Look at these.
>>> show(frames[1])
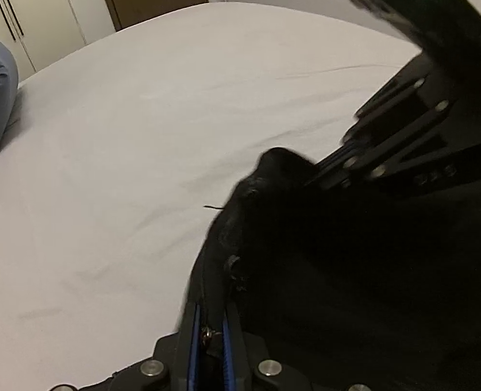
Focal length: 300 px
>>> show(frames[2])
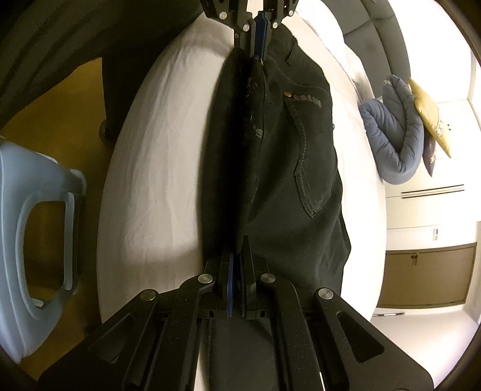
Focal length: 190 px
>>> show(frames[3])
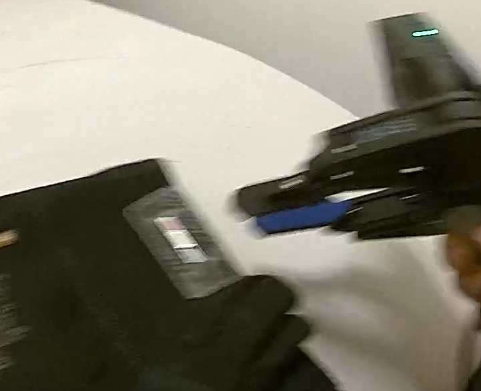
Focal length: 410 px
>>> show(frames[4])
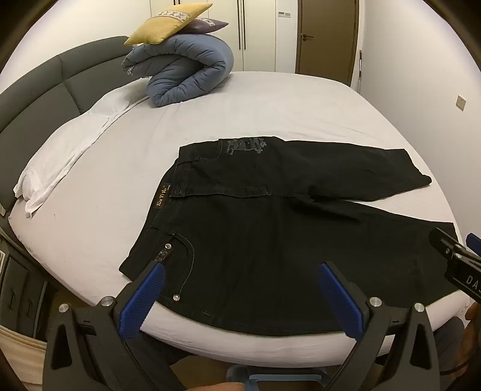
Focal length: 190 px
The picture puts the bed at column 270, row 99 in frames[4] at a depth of 67.4 centimeters.
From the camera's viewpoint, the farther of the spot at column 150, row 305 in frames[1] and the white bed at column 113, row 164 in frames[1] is the white bed at column 113, row 164 in frames[1].
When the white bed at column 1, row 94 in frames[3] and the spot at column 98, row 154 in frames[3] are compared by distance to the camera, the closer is the spot at column 98, row 154 in frames[3].
